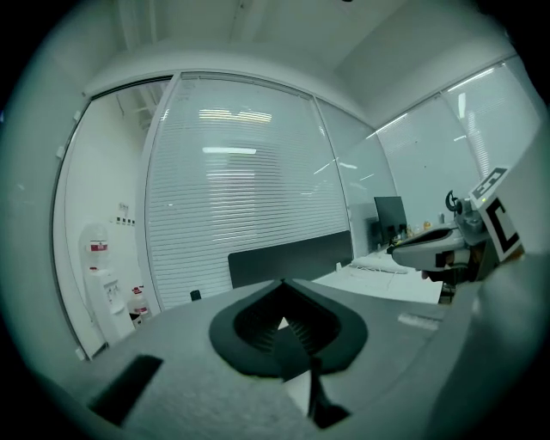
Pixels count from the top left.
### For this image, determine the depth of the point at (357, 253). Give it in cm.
89.4 centimetres

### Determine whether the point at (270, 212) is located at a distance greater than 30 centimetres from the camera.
yes

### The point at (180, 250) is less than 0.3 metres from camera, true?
no

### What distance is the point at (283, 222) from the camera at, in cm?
69.0 centimetres

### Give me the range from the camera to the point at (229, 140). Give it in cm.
62.4 centimetres

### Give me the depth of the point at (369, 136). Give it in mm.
1308 millimetres

